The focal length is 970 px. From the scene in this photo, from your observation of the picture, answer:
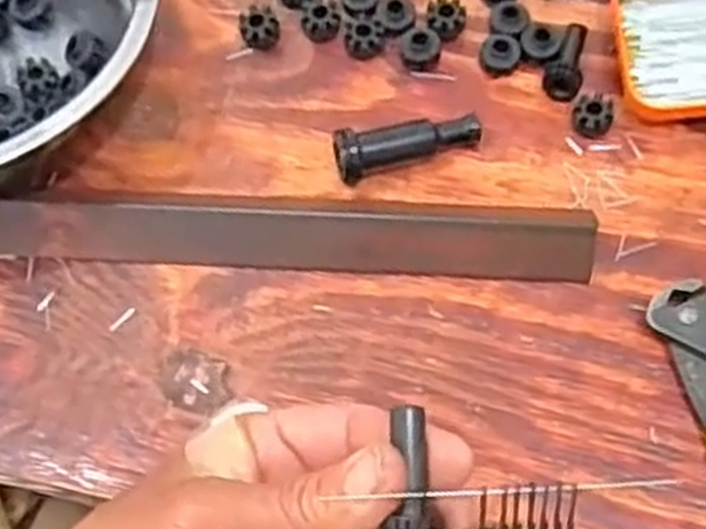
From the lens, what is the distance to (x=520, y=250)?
424 millimetres

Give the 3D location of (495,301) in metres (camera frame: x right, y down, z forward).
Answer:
(0.063, 0.017, 0.422)

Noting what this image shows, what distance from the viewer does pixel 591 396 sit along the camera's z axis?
0.401 m

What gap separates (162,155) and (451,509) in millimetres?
264

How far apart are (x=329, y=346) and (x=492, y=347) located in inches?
2.79

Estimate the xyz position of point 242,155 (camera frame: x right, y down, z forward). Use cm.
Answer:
(-5.1, -4.9, 46.5)

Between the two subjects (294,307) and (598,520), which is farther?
(294,307)

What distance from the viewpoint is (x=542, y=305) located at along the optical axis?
1.374 feet

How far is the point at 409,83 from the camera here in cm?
47.4

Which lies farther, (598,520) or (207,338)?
(207,338)

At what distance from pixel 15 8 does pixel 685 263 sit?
34.4cm

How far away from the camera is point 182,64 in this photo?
19.20 inches

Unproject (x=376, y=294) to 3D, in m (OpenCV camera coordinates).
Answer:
(0.011, 0.015, 0.427)

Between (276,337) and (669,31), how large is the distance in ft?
0.773

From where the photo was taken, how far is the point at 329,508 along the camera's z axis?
0.257 m

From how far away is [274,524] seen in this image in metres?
0.257

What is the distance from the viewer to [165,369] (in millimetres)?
422

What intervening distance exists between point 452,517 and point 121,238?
24.4cm

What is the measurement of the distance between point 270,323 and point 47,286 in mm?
104

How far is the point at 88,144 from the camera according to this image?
1.552 ft
